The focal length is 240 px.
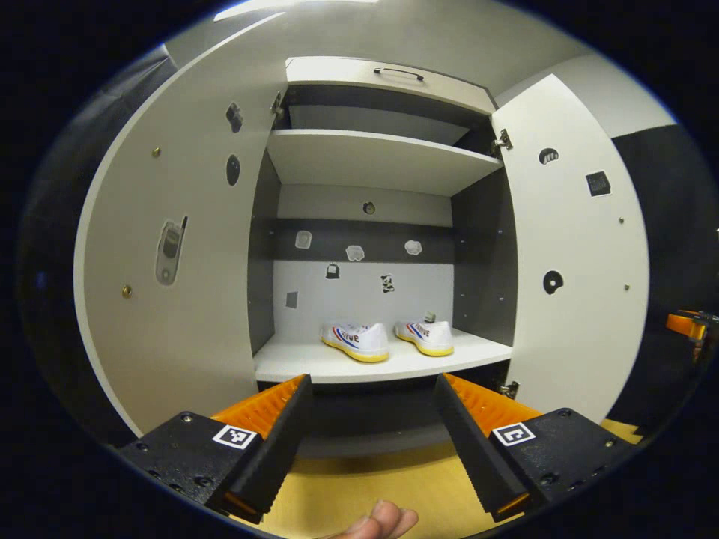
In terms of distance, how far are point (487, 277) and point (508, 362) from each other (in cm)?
21.5

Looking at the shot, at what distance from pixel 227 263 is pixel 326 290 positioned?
1.157ft

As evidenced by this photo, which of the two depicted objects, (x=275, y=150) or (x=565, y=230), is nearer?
(x=565, y=230)

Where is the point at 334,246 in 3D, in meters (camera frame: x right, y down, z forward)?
(-0.061, -0.063, 0.579)

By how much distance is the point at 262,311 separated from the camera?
1.484 ft

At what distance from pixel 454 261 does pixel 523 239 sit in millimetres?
270

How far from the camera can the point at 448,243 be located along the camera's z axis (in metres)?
0.617

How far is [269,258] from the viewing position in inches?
20.21

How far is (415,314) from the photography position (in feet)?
2.018

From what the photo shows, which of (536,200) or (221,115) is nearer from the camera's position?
(221,115)

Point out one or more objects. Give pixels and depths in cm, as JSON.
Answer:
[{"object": "shoe cabinet", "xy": [372, 160], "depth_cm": 44.6}]

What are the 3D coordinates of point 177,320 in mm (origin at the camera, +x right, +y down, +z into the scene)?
(-137, 42, 138)

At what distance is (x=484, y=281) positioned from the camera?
19.02 inches

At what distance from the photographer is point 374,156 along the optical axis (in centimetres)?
43.2

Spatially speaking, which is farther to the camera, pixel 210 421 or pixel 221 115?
pixel 221 115

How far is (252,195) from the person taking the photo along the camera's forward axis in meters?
0.300

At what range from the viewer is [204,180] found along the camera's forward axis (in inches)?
6.56

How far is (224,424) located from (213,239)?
0.628 ft
